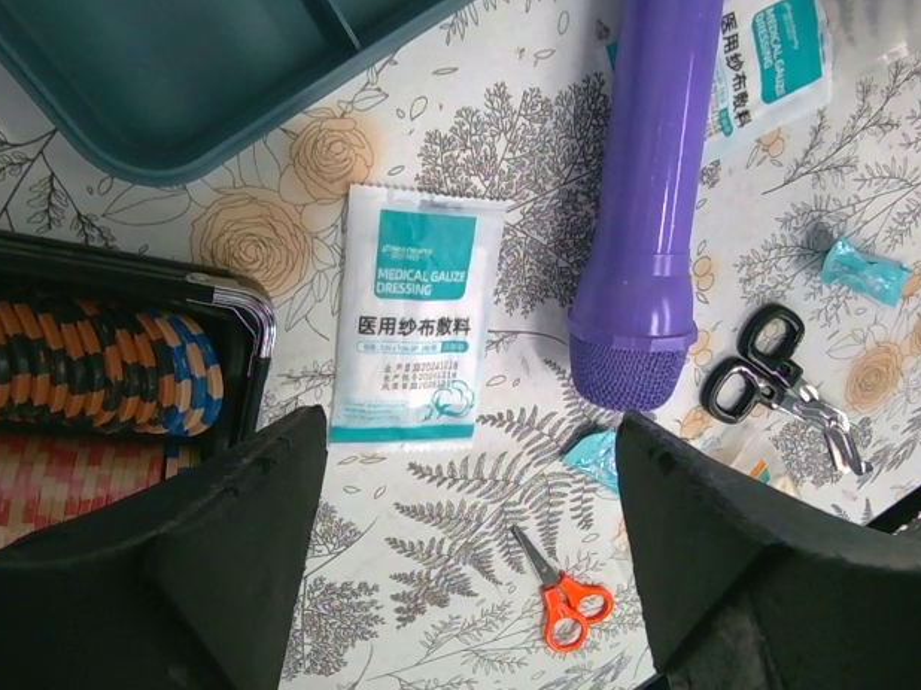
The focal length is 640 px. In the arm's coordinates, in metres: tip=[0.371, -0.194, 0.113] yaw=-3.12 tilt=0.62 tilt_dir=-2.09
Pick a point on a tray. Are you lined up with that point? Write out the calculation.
Tray: at (167, 63)
Spot straight below the gripper: (378, 305)
Gap right in the picture ≈ -0.059 m
Gap up in the picture ≈ 0.081 m
Picture right, in the arm's axes = (cos(yaw), sin(yaw)) = (cos(-3.12), sin(-3.12)) = (-1.000, -0.022)
Picture up, in the arm's axes = (-sin(yaw), cos(yaw)) = (0.022, -1.000)
Move = gap right * picture right + gap up * picture up = -0.059 * (-1.000, -0.022) + 0.081 * (0.022, -1.000) = (0.061, -0.080) m
Target = tip + move = (0.371, -0.194) + (0.061, -0.080) = (0.432, -0.274) m
Length of the move = sqrt(0.061^2 + (-0.080)^2) = 0.101 m
Lined up (within 0.02 m)? 0.101 >= 0.02, so no
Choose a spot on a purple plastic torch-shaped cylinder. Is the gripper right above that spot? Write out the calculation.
Purple plastic torch-shaped cylinder: at (632, 328)
Spot straight below the gripper: (378, 305)
Gap right in the picture ≈ 0.083 m
Gap up in the picture ≈ -0.006 m
Picture right, in the arm's axes = (cos(yaw), sin(yaw)) = (cos(-3.12), sin(-3.12)) = (-1.000, -0.022)
Picture up, in the arm's axes = (-sin(yaw), cos(yaw)) = (0.022, -1.000)
Move = gap right * picture right + gap up * picture up = 0.083 * (-1.000, -0.022) + (-0.006) * (0.022, -1.000) = (-0.083, 0.004) m
Target = tip + move = (0.371, -0.194) + (-0.083, 0.004) = (0.288, -0.190) m
Length of the move = sqrt((-0.083)^2 + 0.004^2) = 0.083 m
Lined up (within 0.02 m)? 0.083 >= 0.02, so no
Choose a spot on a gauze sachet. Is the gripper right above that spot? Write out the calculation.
Gauze sachet: at (422, 236)
Spot straight below the gripper: (378, 305)
Gap right in the picture ≈ 0.018 m
Gap up in the picture ≈ 0.025 m
Picture right, in the arm's axes = (cos(yaw), sin(yaw)) = (cos(-3.12), sin(-3.12)) = (-1.000, -0.022)
Picture up, in the arm's axes = (-sin(yaw), cos(yaw)) = (0.022, -1.000)
Move = gap right * picture right + gap up * picture up = 0.018 * (-1.000, -0.022) + 0.025 * (0.022, -1.000) = (-0.017, -0.025) m
Target = tip + move = (0.371, -0.194) + (-0.017, -0.025) = (0.354, -0.219) m
Length of the move = sqrt((-0.017)^2 + (-0.025)^2) = 0.030 m
Lined up (within 0.02 m)? 0.030 >= 0.02, so no
